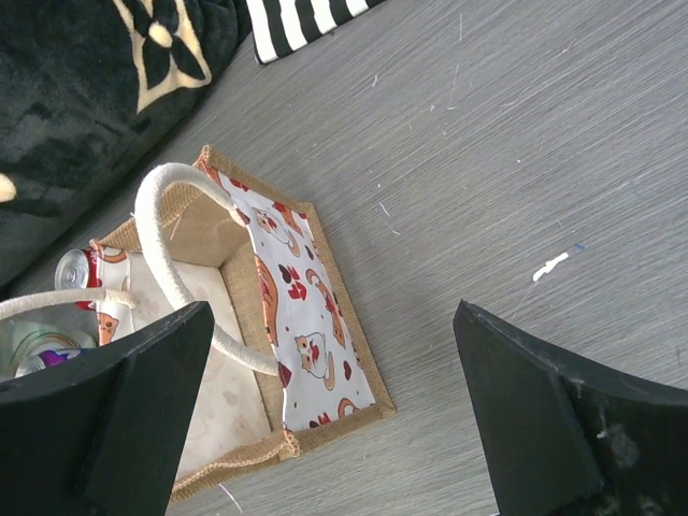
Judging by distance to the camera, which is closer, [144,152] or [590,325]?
[590,325]

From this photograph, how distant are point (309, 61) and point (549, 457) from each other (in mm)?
472

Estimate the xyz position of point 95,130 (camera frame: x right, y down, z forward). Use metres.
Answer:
(-0.259, -0.141, 0.446)

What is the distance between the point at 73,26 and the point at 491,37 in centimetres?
38.5

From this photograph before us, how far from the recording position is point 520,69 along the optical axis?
1.184 feet

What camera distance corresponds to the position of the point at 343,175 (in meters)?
0.424

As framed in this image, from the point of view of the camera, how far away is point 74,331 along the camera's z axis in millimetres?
576

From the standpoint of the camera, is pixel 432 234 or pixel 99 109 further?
pixel 99 109

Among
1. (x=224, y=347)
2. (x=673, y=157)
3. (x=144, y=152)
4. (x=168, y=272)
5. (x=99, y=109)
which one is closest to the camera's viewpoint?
(x=168, y=272)

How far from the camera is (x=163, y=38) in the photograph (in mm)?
448

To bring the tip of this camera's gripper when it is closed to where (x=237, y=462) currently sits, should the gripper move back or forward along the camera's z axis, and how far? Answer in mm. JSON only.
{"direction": "forward", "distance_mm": 98}

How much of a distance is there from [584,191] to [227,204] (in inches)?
10.53

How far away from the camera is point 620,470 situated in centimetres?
6.4

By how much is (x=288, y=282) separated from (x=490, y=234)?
0.573 feet

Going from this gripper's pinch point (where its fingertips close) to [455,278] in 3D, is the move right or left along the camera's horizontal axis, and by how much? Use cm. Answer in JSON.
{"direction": "right", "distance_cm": 10.1}

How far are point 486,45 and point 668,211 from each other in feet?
0.675

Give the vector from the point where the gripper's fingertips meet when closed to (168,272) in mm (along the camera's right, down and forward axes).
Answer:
(-70, -14, 29)

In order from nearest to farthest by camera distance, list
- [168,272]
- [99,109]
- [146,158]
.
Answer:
[168,272] < [99,109] < [146,158]

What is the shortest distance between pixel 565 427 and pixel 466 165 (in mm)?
321

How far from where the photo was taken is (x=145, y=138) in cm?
49.6

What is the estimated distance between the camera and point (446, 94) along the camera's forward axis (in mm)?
389

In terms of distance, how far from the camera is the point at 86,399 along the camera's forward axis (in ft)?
0.249

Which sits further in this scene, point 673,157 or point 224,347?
point 673,157

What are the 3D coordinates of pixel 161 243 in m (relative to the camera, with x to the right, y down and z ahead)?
(-0.074, -0.008, 0.177)

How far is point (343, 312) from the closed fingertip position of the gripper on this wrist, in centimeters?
24.4

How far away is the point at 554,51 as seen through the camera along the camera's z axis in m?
0.351

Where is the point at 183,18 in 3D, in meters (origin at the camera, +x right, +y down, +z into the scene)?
(-0.170, -0.267, 0.458)
